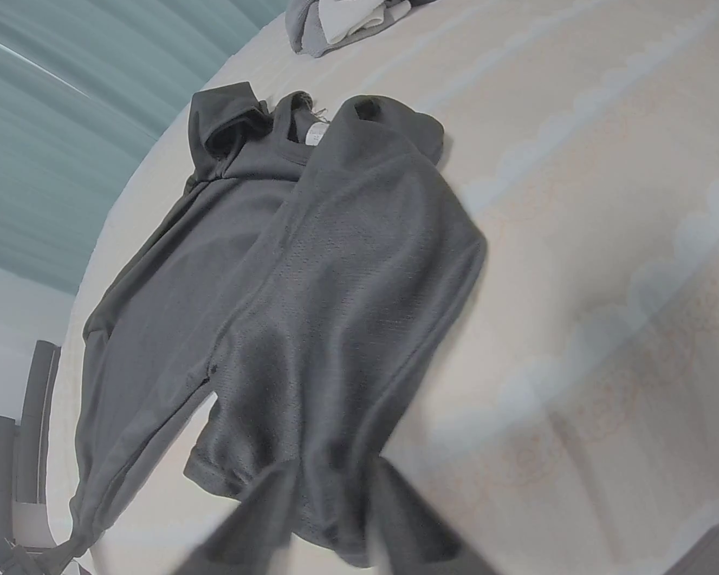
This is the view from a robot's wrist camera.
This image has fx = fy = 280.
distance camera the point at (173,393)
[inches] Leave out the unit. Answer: 6.4
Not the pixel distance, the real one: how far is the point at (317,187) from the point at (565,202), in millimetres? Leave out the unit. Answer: 106
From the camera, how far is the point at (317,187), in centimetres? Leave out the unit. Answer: 12.7
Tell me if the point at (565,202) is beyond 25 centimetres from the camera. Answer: No
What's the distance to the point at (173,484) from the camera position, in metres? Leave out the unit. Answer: 0.136
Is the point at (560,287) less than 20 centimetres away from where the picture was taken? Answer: Yes
